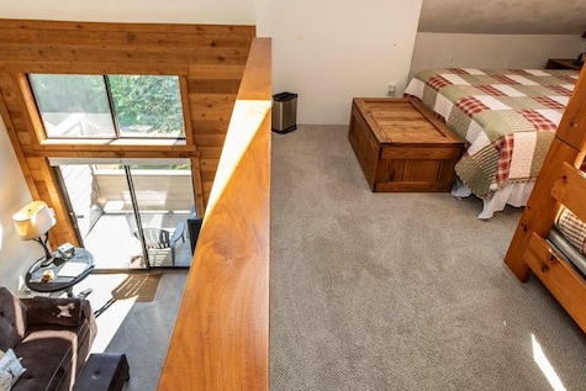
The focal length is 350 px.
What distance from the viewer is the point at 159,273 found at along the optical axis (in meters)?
4.78

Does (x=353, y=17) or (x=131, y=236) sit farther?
(x=131, y=236)

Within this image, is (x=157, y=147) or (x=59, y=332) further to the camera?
(x=157, y=147)

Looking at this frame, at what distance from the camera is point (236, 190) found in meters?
0.95

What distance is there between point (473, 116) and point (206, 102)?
290 cm

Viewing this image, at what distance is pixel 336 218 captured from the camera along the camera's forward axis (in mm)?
2268

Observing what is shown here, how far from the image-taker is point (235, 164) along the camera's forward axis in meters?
1.06

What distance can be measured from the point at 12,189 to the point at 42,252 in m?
0.98

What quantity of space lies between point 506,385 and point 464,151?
1458mm

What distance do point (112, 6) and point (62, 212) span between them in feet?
9.42

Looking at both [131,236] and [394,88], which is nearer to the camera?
[394,88]

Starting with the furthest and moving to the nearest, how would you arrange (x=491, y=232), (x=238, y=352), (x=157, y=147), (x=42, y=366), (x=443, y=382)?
(x=157, y=147) > (x=42, y=366) > (x=491, y=232) > (x=443, y=382) > (x=238, y=352)

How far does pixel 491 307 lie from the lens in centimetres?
171

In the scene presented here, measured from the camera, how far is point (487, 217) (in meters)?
2.26

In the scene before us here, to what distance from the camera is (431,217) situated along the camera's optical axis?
230 cm

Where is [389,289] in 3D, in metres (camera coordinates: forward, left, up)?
(1.82, -0.49, -0.47)

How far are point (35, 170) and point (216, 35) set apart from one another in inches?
114

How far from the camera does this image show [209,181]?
4599mm

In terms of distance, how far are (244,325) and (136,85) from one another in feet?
13.6

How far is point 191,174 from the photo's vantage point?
458 cm

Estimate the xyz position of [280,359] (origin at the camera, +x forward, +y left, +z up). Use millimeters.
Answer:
(1504, 55, -688)

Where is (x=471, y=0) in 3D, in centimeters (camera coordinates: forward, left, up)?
(312, -164, 179)

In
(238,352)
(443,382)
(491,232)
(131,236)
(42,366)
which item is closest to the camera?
(238,352)
